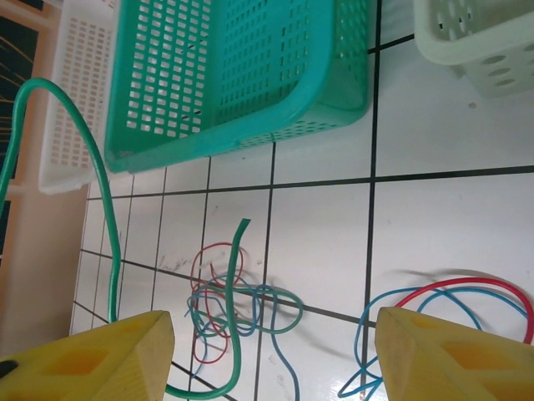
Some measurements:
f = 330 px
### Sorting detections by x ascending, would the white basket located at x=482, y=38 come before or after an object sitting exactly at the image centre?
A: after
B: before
A: after

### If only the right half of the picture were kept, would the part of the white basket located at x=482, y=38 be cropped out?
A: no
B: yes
A: no

